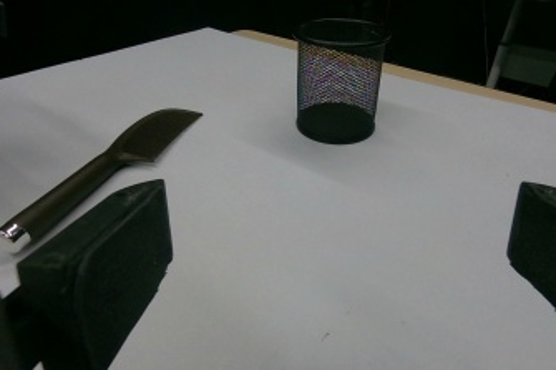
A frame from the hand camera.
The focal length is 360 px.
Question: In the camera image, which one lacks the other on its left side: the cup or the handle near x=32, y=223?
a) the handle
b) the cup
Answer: a

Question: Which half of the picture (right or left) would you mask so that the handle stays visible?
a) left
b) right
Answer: b

